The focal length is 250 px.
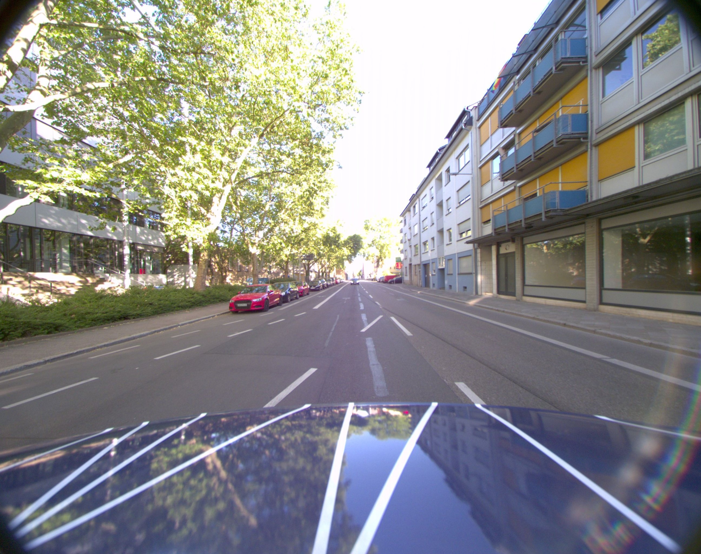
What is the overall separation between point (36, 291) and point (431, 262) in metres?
29.6

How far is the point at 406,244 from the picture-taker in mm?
42141

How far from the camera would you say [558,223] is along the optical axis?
10018 millimetres

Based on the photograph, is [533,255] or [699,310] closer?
[699,310]

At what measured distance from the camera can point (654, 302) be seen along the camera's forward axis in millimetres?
7254

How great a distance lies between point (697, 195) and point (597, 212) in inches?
82.7

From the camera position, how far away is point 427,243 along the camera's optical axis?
3042 centimetres

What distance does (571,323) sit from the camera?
7.90 metres

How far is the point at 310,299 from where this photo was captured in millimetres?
19873

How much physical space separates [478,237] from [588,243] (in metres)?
8.22

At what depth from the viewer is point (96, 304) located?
366 inches

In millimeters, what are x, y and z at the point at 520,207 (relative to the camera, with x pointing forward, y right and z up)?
(10684, 7333, 3123)

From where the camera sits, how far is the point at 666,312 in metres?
6.98

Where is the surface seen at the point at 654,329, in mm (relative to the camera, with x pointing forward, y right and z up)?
(6725, 8270, -1364)

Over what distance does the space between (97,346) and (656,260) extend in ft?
77.6

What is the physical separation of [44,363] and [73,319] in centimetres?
380

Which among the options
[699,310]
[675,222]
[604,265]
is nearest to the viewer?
[699,310]

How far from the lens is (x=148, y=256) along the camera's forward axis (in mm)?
26784

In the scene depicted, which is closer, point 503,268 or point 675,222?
point 675,222

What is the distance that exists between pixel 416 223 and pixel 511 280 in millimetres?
22683

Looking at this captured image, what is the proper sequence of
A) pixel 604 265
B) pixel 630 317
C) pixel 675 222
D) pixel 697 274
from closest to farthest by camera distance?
pixel 675 222 < pixel 630 317 < pixel 604 265 < pixel 697 274

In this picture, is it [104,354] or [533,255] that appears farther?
[533,255]

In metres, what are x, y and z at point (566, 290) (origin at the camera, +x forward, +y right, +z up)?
(10.25, 8.93, -0.44)
